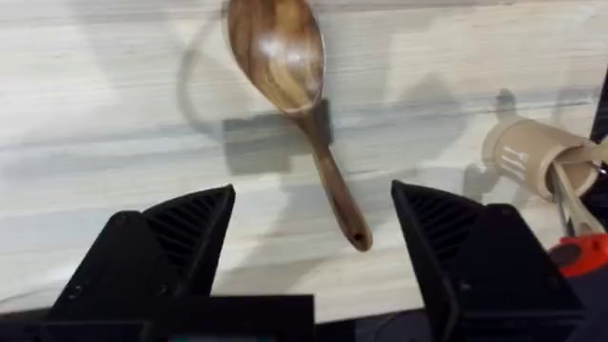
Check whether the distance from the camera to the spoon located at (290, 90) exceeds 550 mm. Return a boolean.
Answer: False
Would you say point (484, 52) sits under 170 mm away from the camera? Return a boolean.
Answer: False
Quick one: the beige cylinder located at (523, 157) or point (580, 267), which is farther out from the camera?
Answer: The beige cylinder located at (523, 157).
